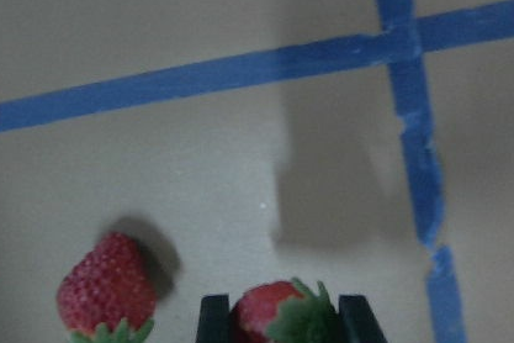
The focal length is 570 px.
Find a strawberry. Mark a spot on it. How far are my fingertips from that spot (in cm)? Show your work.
Where the fingertips would meet: at (284, 331), depth: about 16.0 cm
Strawberry: at (106, 299), depth: about 17.8 cm
Forward = object depth - fingertip depth = 17.8 - 16.0 = 1.8 cm
Right of the fingertips: about -5.4 cm
Down from the fingertips: about -0.4 cm
Distance = sqrt(forward^2 + right^2 + down^2) = sqrt(1.8^2 + (-5.4)^2 + (-0.4)^2) = 5.7 cm
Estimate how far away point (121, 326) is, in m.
0.18
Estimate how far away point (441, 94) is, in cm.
16.2
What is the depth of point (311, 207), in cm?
18.0
